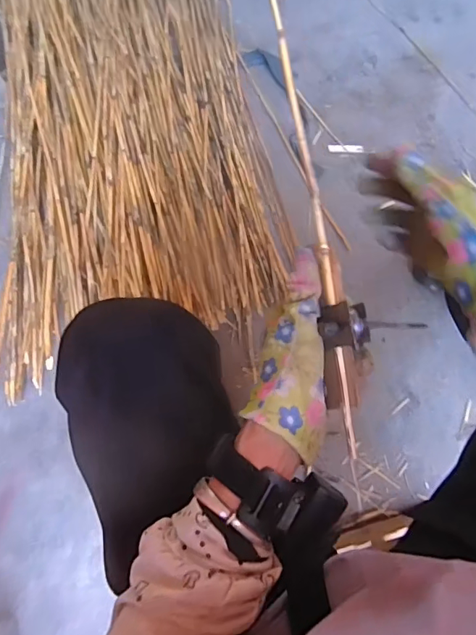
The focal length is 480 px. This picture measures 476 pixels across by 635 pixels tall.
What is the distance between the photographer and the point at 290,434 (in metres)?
0.31

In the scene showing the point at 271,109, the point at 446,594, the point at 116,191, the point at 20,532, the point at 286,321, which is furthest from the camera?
the point at 271,109

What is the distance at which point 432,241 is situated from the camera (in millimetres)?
345

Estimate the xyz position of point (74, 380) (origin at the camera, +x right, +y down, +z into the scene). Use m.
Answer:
(-0.134, 0.052, 0.417)

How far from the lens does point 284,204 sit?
3.366 feet

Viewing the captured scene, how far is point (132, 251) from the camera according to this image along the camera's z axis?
866mm

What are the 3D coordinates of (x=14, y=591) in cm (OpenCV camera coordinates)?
(-34.0, 41.7, 79.0)

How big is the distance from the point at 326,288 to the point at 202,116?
846 millimetres

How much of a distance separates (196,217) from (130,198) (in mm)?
125

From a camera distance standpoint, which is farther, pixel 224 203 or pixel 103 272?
pixel 224 203

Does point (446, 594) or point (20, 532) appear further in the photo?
point (20, 532)

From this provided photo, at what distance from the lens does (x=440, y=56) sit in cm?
116.5

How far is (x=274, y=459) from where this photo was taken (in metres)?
0.32

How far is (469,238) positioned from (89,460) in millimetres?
347

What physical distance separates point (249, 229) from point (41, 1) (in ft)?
2.61

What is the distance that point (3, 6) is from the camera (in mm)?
1202

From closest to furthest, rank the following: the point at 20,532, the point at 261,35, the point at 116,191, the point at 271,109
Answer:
1. the point at 20,532
2. the point at 116,191
3. the point at 271,109
4. the point at 261,35

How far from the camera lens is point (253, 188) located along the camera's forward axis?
99.2 centimetres

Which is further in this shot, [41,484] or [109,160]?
[109,160]

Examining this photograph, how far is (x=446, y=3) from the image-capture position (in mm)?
1210

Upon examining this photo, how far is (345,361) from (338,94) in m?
0.90

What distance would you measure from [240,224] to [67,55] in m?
0.58

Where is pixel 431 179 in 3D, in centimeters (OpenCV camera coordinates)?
(13.8, -9.9, 32.9)
